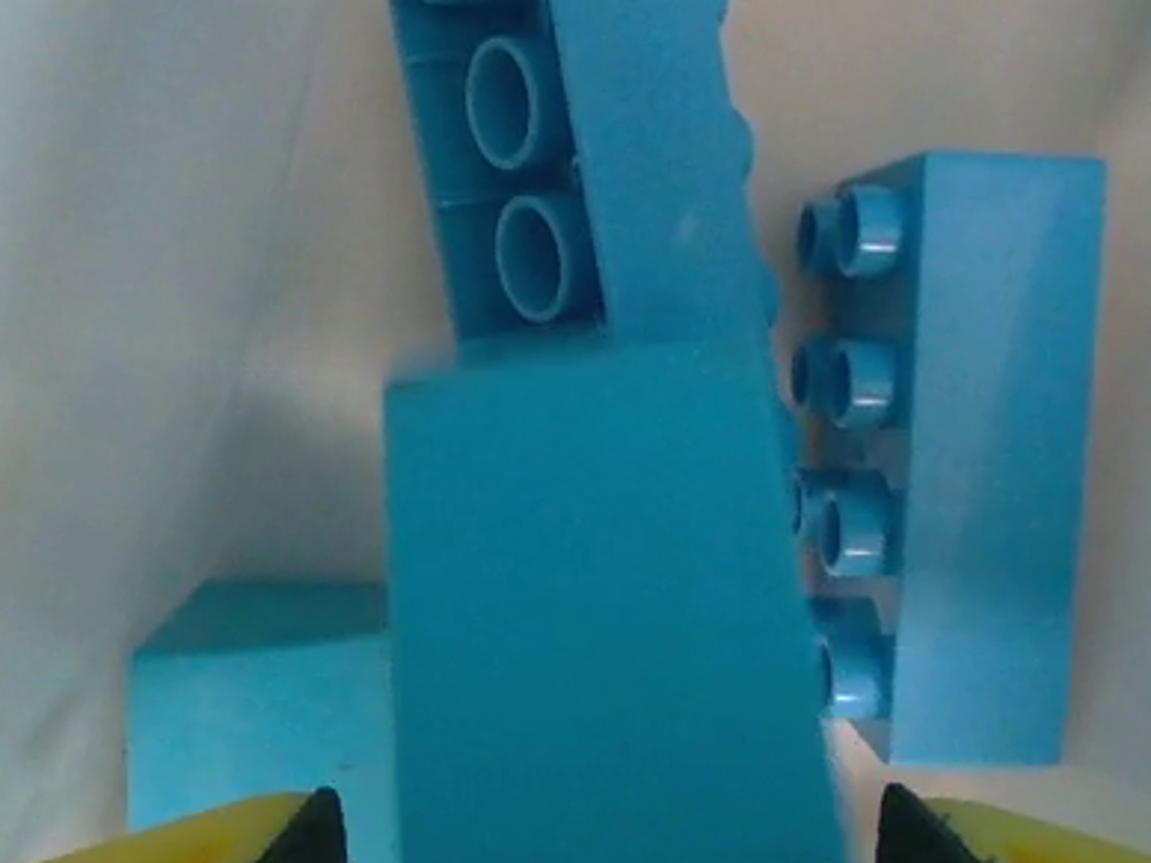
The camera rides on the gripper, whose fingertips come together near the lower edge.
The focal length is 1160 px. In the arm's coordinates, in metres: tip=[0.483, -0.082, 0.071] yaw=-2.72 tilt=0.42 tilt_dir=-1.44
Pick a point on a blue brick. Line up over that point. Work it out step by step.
Blue brick: pixel (597, 671)
Where the gripper would land: (611, 855)
Gap right in the picture ≈ -0.002 m
Gap up in the picture ≈ 0.017 m
Picture right, in the arm's axes = (cos(yaw), sin(yaw)) = (cos(-2.72), sin(-2.72)) = (-0.912, -0.409)
Picture up, in the arm's axes = (-sin(yaw), cos(yaw)) = (0.409, -0.912)
Move = gap right * picture right + gap up * picture up = -0.002 * (-0.912, -0.409) + 0.017 * (0.409, -0.912) = (0.009, -0.015) m
Target = tip + move = (0.483, -0.082) + (0.009, -0.015) = (0.492, -0.097) m
Distance to move = sqrt(0.009^2 + (-0.015)^2) = 0.017 m
Lined up before moving (within 0.02 m)? 0.017 < 0.02, so yes
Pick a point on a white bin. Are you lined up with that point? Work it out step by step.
White bin: pixel (34, 315)
Where the gripper would land: (611, 855)
Gap right in the picture ≈ -0.040 m
Gap up in the picture ≈ 0.043 m
Picture right, in the arm's axes = (cos(yaw), sin(yaw)) = (cos(-2.72), sin(-2.72)) = (-0.912, -0.409)
Picture up, in the arm's axes = (-sin(yaw), cos(yaw)) = (0.409, -0.912)
Move = gap right * picture right + gap up * picture up = -0.040 * (-0.912, -0.409) + 0.043 * (0.409, -0.912) = (0.054, -0.023) m
Target = tip + move = (0.483, -0.082) + (0.054, -0.023) = (0.537, -0.105) m
Distance to move = sqrt(0.054^2 + (-0.023)^2) = 0.059 m
Lined up (within 0.02 m)? 0.059 >= 0.02, so no
